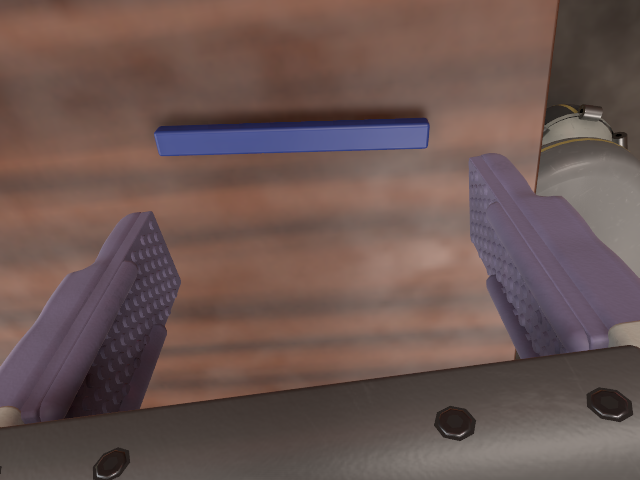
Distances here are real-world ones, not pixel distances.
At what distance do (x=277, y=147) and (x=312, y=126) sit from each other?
0.069 feet

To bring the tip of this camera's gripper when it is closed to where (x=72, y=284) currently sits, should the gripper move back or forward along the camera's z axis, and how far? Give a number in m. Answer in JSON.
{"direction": "back", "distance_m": 0.033}

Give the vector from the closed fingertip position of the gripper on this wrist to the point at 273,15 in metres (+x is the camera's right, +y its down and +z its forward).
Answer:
(-0.020, -0.098, 0.073)

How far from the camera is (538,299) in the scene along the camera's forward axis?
0.092 metres

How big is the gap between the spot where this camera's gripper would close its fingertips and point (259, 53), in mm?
121

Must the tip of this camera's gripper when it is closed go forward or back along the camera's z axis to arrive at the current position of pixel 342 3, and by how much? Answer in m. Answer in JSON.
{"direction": "forward", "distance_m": 0.070}

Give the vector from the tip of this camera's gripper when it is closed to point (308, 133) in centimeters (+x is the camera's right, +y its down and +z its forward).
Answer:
(-0.4, -4.8, 9.5)

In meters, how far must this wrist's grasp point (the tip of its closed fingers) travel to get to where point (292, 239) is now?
0.145

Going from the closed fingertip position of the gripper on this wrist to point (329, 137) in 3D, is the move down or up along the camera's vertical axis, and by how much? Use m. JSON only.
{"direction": "up", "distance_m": 0.047}

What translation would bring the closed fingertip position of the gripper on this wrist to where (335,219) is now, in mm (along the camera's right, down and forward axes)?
(11, -7, 135)

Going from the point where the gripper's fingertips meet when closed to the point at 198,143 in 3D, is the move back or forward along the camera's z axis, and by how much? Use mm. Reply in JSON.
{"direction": "forward", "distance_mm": 100}

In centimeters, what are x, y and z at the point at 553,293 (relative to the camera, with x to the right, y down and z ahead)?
(4.2, 1.0, 8.9)

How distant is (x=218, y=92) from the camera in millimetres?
248

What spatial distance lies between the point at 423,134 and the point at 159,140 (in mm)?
134

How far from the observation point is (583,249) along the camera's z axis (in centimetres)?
9.7

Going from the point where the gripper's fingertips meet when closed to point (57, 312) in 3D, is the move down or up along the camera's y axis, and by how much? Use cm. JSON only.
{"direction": "down", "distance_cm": 2.1}

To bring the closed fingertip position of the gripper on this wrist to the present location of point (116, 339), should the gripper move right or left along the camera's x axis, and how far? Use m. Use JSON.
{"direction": "left", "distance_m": 0.047}

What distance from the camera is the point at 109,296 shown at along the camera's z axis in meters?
0.115

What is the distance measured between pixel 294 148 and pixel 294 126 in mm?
11

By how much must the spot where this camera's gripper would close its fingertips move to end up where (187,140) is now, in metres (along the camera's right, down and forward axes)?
(-0.066, -0.046, 0.099)
